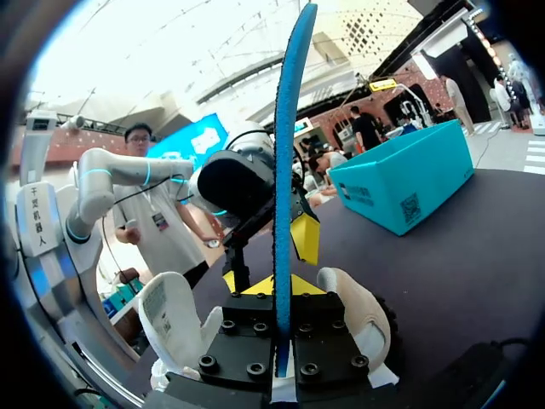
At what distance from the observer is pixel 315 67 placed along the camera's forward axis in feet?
15.854

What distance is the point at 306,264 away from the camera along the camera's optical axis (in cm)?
37.9

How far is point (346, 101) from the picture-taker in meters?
5.948

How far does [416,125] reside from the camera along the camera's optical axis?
3076 mm

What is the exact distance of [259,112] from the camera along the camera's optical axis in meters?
5.929

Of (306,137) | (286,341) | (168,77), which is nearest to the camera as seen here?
(286,341)

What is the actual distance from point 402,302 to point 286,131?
215 mm

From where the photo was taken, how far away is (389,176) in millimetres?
254

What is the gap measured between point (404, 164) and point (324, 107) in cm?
733.3

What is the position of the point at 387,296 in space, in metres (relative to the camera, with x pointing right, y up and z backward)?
(0.129, -0.109, -0.178)

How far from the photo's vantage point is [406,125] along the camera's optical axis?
8.051 ft

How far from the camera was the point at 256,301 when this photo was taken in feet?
0.248

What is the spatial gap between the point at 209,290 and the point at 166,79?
5367mm

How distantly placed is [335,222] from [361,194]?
0.156m

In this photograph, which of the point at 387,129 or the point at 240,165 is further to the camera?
the point at 387,129

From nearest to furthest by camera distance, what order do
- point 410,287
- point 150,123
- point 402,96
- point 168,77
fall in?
point 410,287, point 168,77, point 402,96, point 150,123

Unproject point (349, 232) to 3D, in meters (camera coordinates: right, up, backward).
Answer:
(0.159, -0.055, -0.417)

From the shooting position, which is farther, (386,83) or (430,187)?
(386,83)

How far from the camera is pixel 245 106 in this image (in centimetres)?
560.2

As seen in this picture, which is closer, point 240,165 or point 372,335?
point 372,335

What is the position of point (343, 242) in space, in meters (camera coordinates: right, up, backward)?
(0.133, -0.074, -0.385)

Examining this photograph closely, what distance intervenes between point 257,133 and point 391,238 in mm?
313

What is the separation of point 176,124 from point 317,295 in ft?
20.751
